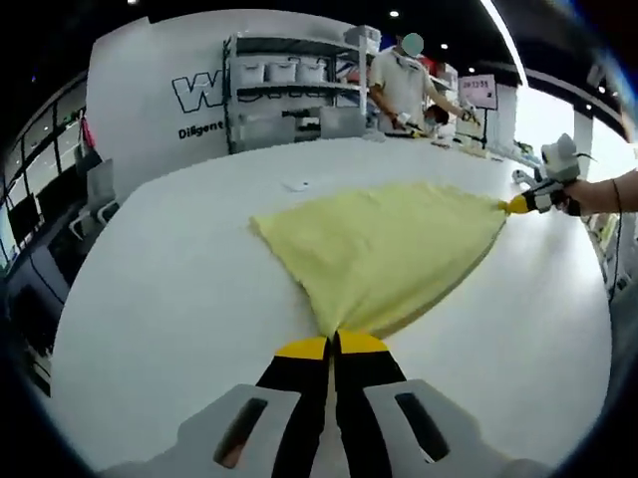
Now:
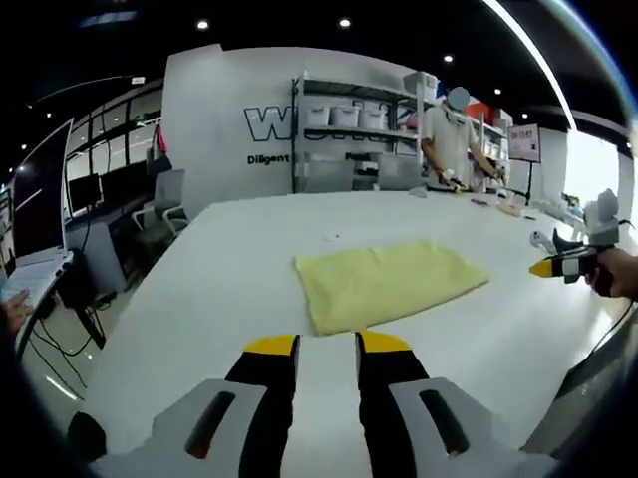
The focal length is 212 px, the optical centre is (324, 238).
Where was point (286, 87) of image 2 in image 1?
[217, 49]
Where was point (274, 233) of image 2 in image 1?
[216, 195]
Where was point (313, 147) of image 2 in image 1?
[248, 109]
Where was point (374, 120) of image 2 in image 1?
[312, 74]
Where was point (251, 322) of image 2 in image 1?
[211, 367]
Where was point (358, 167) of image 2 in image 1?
[298, 124]
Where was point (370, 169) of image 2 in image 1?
[311, 124]
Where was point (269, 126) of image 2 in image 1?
[199, 95]
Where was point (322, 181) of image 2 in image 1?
[261, 141]
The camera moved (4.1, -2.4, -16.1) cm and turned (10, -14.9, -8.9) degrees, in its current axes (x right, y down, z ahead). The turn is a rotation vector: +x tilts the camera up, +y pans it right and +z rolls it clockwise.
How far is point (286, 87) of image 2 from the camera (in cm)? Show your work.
In image 1: (217, 49)
Lens distortion: too large to triangulate
Depth ≈ 217.0 cm
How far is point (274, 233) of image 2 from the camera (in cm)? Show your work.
In image 1: (216, 195)
Lens distortion: too large to triangulate
Depth ≈ 57.8 cm
